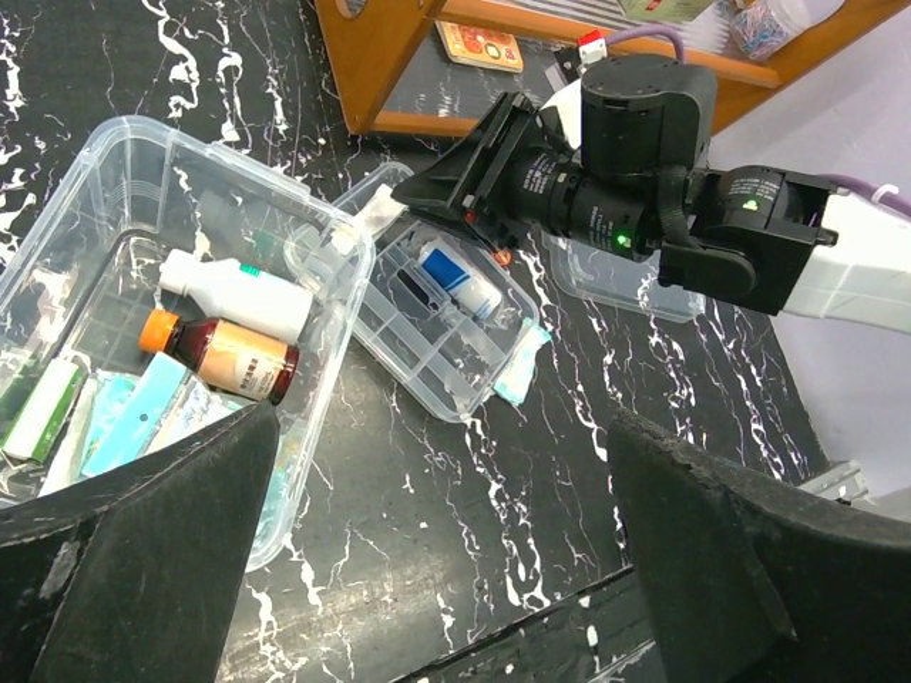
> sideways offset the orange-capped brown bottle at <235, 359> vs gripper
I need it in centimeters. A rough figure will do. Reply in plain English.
Probably 14 centimeters to the left.
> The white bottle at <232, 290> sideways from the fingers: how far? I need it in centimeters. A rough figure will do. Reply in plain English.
15 centimeters to the left to line up with the white bottle at <232, 290>.
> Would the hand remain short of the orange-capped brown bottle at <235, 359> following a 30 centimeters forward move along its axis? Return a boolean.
False
